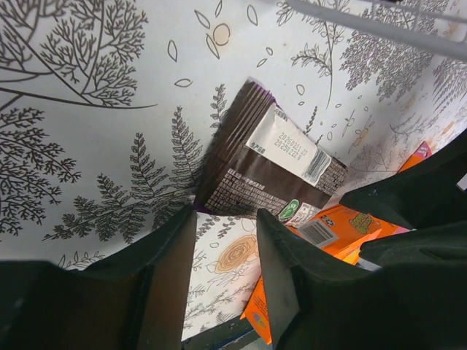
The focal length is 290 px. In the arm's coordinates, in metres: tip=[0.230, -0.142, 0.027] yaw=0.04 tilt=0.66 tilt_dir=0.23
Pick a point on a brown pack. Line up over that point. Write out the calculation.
Brown pack: at (265, 164)
Where the gripper would land: (225, 212)
Offset right in the picture ≈ 0.021 m
Offset up in the picture ≈ 0.026 m
Picture right, in the arm's axes = (cos(yaw), sin(yaw)) = (cos(0.04), sin(0.04)) = (0.999, 0.040)
Picture up, in the arm's axes = (-sin(yaw), cos(yaw)) = (-0.040, 0.999)
Move = offset right × picture right + offset up × picture up = 0.021 × (0.999, 0.040) + 0.026 × (-0.040, 0.999) = (0.020, 0.027) m
Goal = tip + move = (0.230, -0.142) + (0.020, 0.027) = (0.250, -0.115) m
Length of the move = √(0.020² + 0.027²) = 0.034 m
Lined up before the move (within 0.02 m)? 0.034 ≥ 0.02, so no
